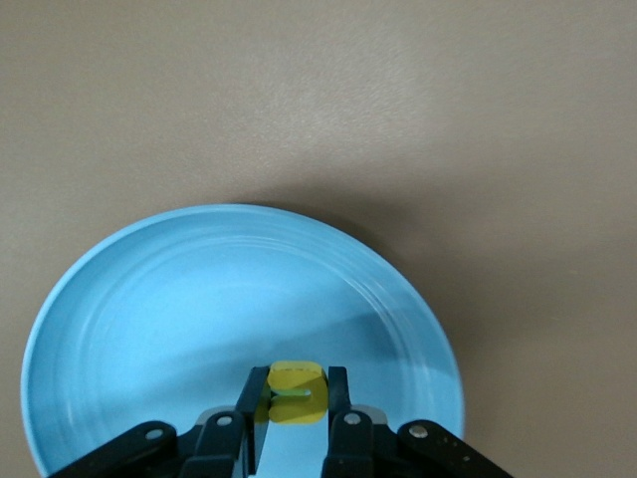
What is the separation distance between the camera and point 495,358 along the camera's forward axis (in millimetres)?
189

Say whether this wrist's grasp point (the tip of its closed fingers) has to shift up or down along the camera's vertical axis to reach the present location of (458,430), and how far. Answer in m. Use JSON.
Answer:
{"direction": "down", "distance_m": 0.020}

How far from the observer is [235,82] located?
0.550 ft

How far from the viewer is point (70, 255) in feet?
0.607

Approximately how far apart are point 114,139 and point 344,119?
4.10 inches

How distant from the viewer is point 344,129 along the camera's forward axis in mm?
170

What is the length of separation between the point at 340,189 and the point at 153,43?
0.337ft

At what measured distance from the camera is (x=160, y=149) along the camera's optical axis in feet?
0.571

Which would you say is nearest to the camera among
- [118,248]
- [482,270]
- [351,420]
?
[351,420]

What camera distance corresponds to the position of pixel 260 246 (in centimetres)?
17.0

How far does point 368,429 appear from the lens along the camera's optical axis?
0.113 metres

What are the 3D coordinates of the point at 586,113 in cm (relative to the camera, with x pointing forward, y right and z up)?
(16.6, 11.5, 5.6)

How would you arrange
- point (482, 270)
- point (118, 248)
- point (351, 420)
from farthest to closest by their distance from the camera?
point (482, 270) > point (118, 248) > point (351, 420)

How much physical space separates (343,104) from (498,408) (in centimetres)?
16.7

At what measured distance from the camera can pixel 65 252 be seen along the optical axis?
185mm

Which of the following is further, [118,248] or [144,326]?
[144,326]

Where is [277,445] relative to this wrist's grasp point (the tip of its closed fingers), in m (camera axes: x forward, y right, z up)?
(0.028, -0.012, -0.039)

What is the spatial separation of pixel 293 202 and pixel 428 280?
7.3 cm

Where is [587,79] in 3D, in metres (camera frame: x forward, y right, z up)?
(0.163, 0.113, 0.070)

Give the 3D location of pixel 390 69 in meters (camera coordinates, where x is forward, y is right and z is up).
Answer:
(0.165, 0.030, 0.075)

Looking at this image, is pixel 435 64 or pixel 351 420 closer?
pixel 351 420

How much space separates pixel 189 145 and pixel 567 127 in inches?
6.59

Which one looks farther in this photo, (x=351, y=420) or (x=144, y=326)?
(x=144, y=326)

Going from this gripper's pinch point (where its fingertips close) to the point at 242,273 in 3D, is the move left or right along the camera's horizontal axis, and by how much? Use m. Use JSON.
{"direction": "left", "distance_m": 0.026}

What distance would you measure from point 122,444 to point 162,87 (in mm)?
140

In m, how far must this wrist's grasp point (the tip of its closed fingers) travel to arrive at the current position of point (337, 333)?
0.032

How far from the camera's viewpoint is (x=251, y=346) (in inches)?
7.20
